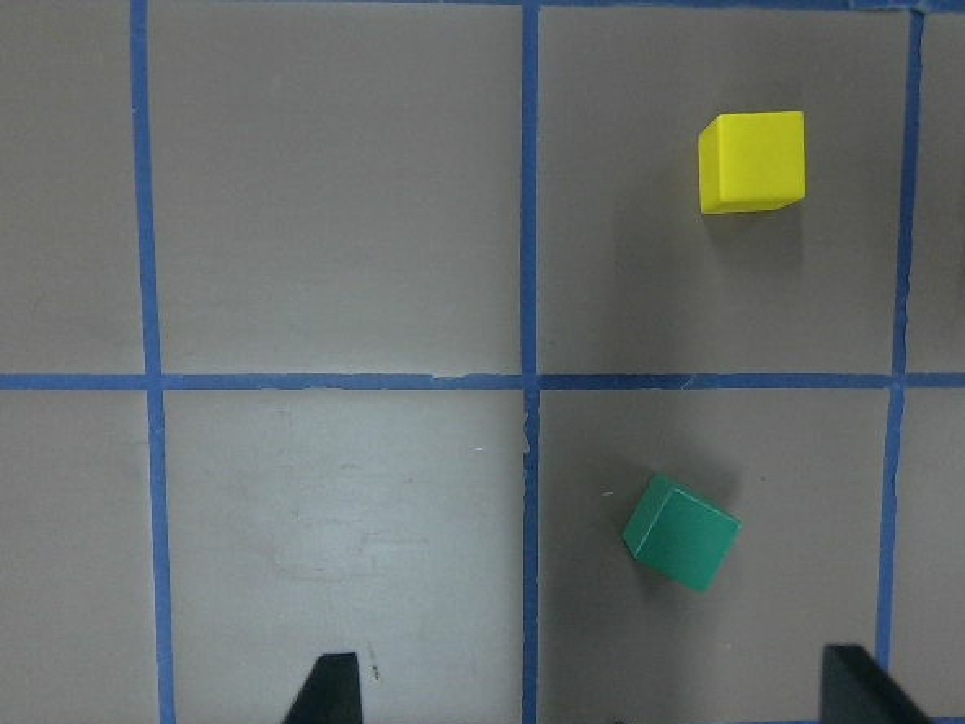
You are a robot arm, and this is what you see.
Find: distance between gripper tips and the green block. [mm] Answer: 301 millimeters
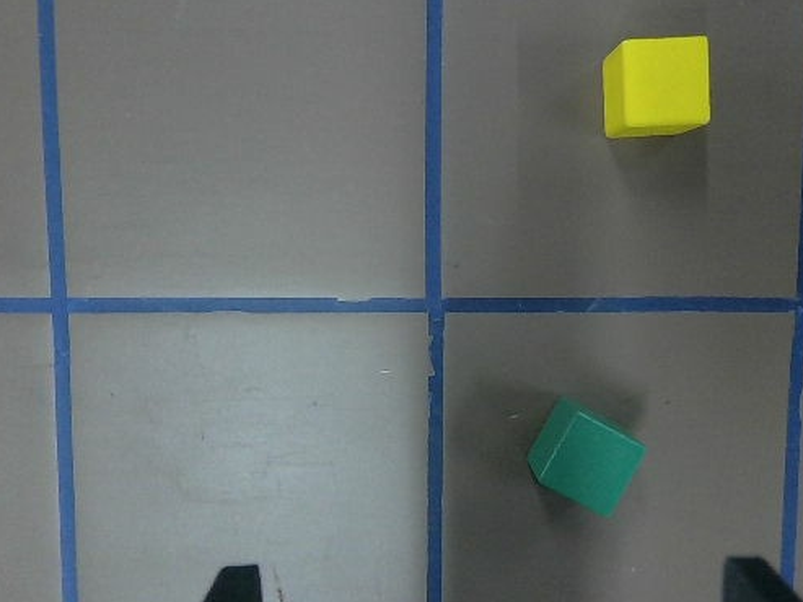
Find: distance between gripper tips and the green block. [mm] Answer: 302 millimeters
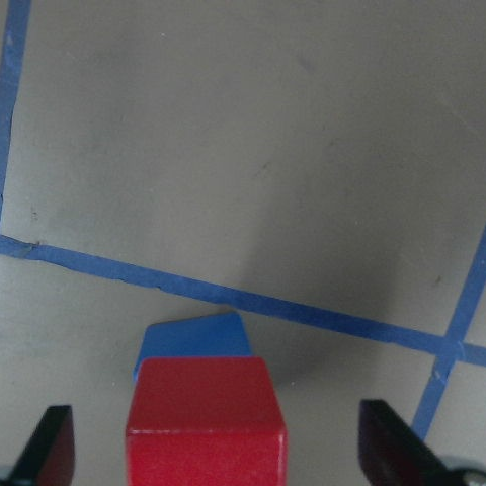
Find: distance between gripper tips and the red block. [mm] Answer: 20 millimeters
